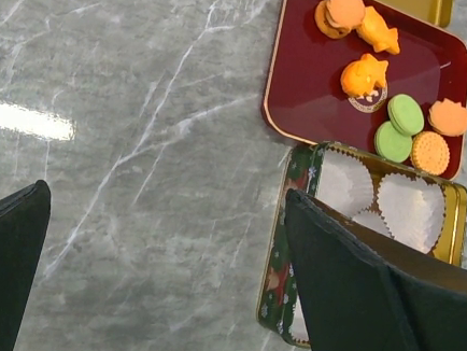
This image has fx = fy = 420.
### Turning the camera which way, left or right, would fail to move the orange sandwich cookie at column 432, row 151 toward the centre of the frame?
Left.

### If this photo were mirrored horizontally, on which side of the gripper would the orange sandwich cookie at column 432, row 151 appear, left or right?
Left.

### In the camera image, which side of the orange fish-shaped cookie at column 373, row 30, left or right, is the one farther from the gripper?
Right.

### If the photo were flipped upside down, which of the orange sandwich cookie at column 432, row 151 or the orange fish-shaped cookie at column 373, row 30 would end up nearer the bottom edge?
The orange fish-shaped cookie.

